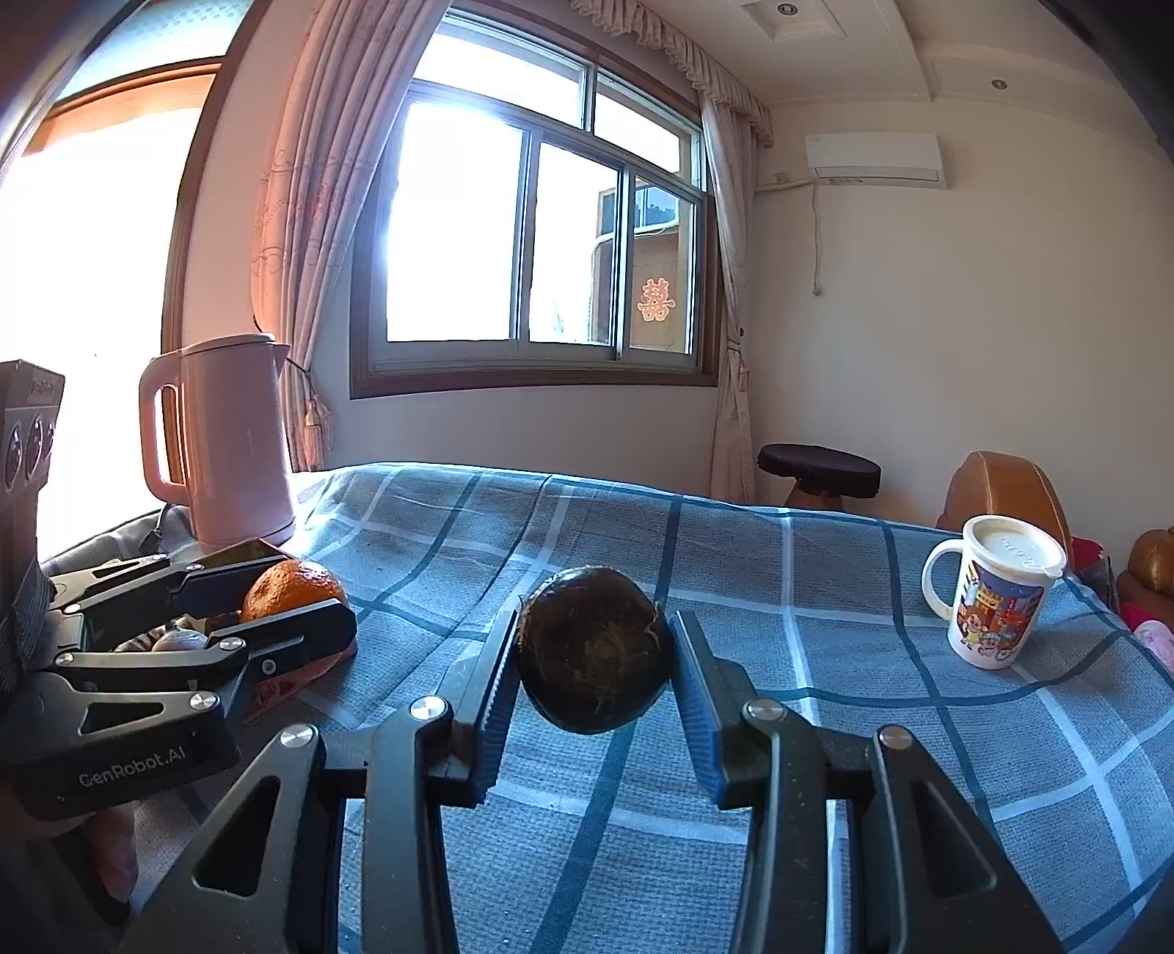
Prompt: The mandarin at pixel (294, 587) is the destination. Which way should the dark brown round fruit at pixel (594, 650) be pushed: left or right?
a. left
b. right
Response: a

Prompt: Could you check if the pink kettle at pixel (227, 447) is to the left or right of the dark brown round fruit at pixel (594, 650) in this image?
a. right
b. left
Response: b

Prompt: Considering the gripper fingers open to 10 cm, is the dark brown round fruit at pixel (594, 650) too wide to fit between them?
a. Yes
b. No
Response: b

